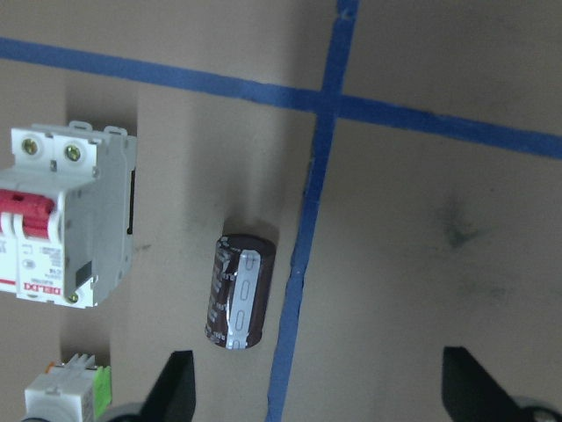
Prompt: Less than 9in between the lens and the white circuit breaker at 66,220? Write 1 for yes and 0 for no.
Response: 1

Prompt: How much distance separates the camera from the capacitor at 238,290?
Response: 7in

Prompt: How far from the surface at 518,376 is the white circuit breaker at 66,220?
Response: 10in

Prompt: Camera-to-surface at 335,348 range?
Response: 9in

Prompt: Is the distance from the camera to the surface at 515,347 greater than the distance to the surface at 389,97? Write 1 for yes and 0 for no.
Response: 1

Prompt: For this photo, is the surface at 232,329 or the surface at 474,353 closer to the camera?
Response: the surface at 232,329

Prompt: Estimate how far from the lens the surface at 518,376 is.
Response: 9in

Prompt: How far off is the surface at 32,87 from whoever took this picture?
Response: 8in

